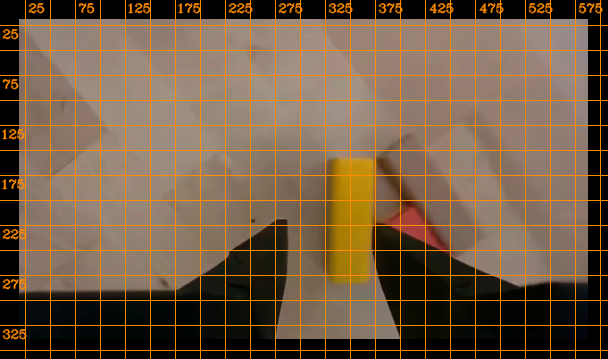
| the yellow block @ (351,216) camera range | 16.4 centimeters |
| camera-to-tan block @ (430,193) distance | 16.4 centimeters |
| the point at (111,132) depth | 16.8 centimeters |
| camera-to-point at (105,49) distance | 16.5 centimeters |
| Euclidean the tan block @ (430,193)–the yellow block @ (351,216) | 4.7 centimeters |
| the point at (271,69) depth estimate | 17.0 centimeters |
